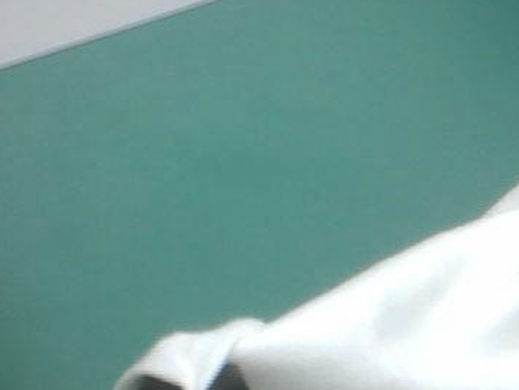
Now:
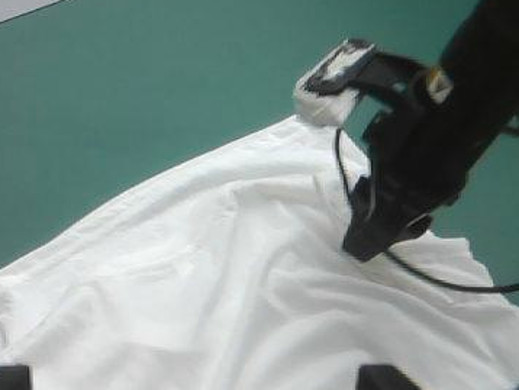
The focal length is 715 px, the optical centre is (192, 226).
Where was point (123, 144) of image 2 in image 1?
[244, 176]
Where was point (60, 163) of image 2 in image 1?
[176, 192]
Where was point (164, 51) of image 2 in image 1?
[292, 76]
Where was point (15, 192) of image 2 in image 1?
[128, 220]
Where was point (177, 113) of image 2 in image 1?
[303, 147]
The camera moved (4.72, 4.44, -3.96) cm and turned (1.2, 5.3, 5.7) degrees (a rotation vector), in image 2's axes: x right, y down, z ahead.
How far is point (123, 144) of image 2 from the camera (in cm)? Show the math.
Same point in image 1: (244, 176)
Lens distortion: small
Corrected for the turn = (244, 176) rotated by (-1.2, -5.3, -5.7) degrees = (173, 189)
Parallax in x = 173 − 123 = 50 px
Pixels from centre = 173 − 192 = -19 px
Depth = (focal length × move right − pixels from centre × move ahead) ÷ parallax = (715 × 4.72 − (-19) × (-3.96)) ÷ 50 = (3374.8 − 75.24) ÷ 50 = 3299.56 ÷ 50 = 66.0 cm
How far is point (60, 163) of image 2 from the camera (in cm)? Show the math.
Same point in image 1: (176, 192)
Lens distortion: small
Corrected for the turn = (176, 192) rotated by (-1.2, -5.3, -5.7) degrees = (107, 212)
Parallax in y = 212 − 163 = 49 px
Pixels from centre = 212 − 226 = -14 px
Depth = (focal length × move down − pixels from centre × move ahead) ÷ parallax = (715 × 4.44 − (-14) × (-3.96)) ÷ 49 = (3174.6 − 55.44) ÷ 49 = 3119.16 ÷ 49 = 63.7 cm
